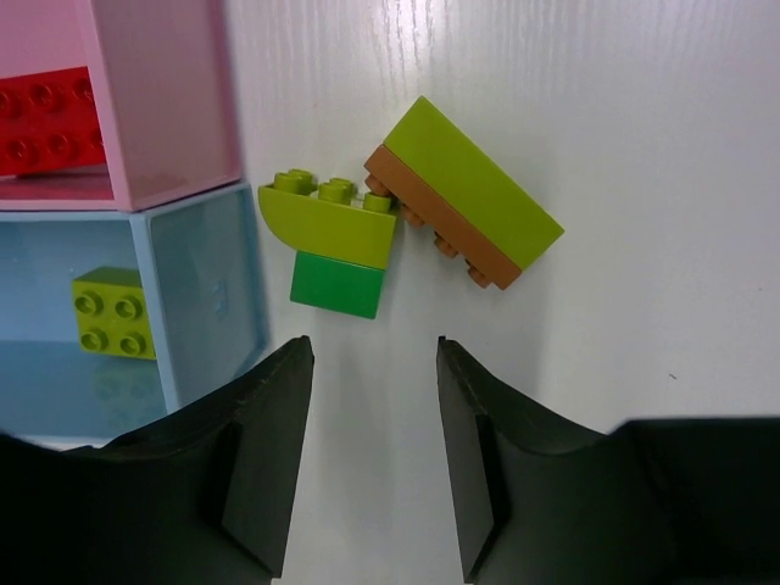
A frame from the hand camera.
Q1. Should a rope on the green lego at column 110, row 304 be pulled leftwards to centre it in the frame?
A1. no

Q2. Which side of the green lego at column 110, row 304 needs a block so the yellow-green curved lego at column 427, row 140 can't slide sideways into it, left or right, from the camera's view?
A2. right

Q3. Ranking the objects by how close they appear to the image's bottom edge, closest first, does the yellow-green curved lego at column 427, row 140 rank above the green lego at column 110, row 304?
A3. no

